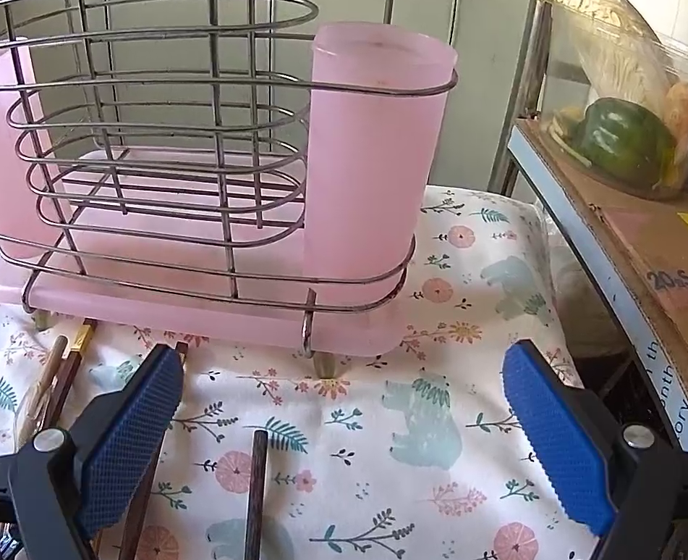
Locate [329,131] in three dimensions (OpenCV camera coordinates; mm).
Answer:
(-6, -56, 162)

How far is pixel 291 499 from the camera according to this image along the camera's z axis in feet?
0.62

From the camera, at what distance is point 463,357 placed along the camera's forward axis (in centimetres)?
24.8

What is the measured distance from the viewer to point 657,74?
1.127 ft

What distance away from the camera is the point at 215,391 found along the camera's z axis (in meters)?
0.23

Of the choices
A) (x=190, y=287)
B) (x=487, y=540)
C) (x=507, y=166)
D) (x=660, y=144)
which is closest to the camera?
(x=487, y=540)

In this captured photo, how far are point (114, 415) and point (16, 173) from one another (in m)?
0.19

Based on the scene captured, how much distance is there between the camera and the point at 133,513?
0.546 ft

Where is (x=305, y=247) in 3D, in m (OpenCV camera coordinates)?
(-0.018, -0.015, 0.213)

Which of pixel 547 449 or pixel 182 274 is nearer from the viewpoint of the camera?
pixel 547 449

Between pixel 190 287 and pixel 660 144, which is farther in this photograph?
pixel 660 144

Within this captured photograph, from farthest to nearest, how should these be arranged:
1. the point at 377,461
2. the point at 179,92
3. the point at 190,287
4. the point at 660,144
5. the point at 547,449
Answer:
the point at 179,92, the point at 660,144, the point at 190,287, the point at 377,461, the point at 547,449

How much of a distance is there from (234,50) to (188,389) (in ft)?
2.81

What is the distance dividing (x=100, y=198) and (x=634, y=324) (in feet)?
1.28

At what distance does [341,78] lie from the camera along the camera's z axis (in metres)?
0.14

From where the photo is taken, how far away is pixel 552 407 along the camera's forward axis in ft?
0.28

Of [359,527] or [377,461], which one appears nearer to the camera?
[359,527]

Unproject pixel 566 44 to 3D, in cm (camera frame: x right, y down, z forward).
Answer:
(24.6, -25.0, 39.4)

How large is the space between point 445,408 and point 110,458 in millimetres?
189

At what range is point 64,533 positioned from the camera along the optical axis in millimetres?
49

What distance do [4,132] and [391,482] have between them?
0.26 meters

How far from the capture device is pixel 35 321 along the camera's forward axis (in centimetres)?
24.3
